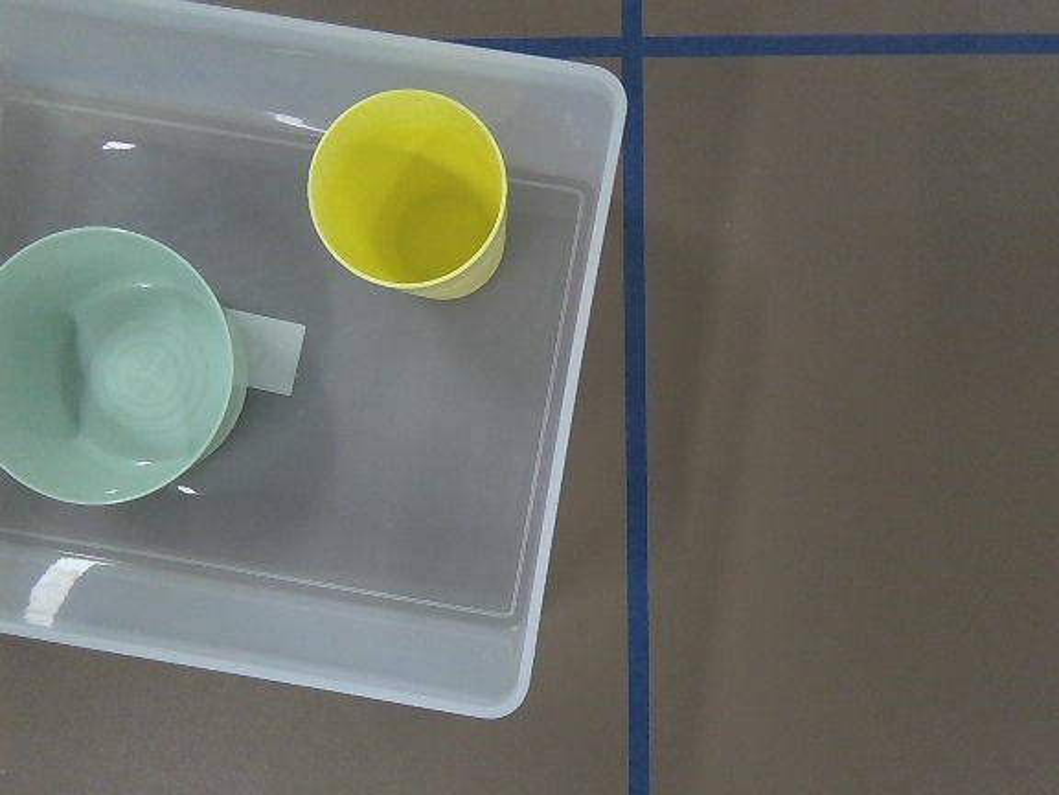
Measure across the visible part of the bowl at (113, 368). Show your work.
True size ≈ 11.8 cm
Edges: (124, 230), (124, 501)
Size in the image = 501 - 230 = 271 px
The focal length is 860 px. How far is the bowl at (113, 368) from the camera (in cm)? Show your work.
Depth = focal length × true size / size in the image = 860 × 11.8 / 271 = 37.4 cm
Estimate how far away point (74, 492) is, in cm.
37.5
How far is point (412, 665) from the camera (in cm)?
34.7
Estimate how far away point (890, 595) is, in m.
0.409
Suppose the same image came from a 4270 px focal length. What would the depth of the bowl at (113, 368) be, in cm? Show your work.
Depth = focal length × true size / size in the image = 4270 × 11.8 / 271 = 185.9 cm
